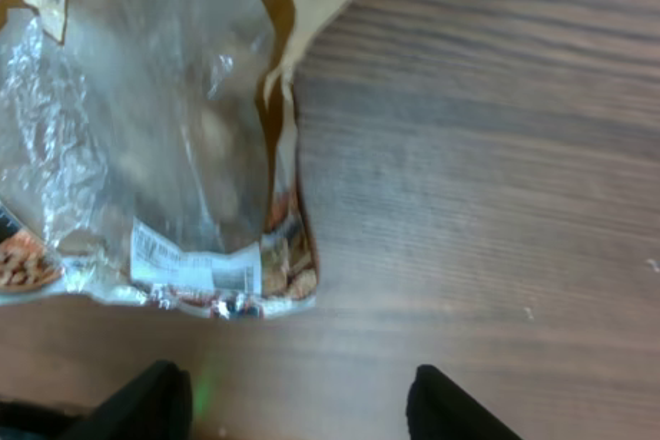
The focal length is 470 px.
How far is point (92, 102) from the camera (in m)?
0.136
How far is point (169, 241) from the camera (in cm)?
15.1
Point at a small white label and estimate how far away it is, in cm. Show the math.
Location: (205, 271)
Edges: (132, 249), (261, 274)
Span in pixels = √((261 − 132)² + (274 − 249)²) = 131 px
True span ≈ 4.6 cm
Depth = focal length × true span ÷ span in pixels = 470 × 4.6 ÷ 131 = 16.5 cm
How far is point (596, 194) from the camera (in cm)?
15.2
